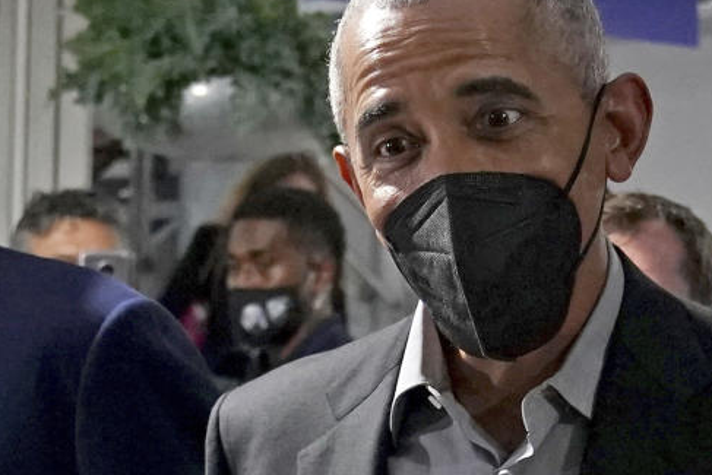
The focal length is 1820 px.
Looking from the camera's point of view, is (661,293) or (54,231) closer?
(661,293)

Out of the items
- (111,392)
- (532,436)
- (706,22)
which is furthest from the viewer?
(706,22)

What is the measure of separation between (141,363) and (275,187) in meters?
2.80

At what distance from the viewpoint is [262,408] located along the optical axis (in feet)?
5.80

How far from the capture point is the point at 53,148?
615cm

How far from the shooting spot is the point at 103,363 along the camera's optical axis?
2.11 m

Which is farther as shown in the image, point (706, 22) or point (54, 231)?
point (706, 22)

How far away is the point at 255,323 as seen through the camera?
15.6ft

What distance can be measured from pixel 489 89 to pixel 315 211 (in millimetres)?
3247

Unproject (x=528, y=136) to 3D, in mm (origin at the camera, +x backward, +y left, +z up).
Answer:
(-1608, -151, 88)

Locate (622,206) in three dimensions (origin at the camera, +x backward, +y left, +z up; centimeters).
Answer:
(-347, -50, 6)

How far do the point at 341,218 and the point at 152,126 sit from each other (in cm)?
59

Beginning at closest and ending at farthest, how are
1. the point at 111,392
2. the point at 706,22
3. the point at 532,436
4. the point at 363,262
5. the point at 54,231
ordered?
the point at 532,436
the point at 111,392
the point at 54,231
the point at 363,262
the point at 706,22

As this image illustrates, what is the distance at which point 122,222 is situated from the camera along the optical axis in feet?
16.5

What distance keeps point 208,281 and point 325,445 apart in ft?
11.1

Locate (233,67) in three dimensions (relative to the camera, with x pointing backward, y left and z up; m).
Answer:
(-4.99, 0.34, 0.46)

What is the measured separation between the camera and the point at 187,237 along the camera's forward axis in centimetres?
545

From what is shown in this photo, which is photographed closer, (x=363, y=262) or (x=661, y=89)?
(x=363, y=262)

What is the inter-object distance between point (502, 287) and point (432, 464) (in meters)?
0.18

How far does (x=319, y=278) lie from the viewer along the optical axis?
15.7 ft

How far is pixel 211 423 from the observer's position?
5.95ft

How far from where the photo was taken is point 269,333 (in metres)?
4.73

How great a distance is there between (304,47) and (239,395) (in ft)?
10.9
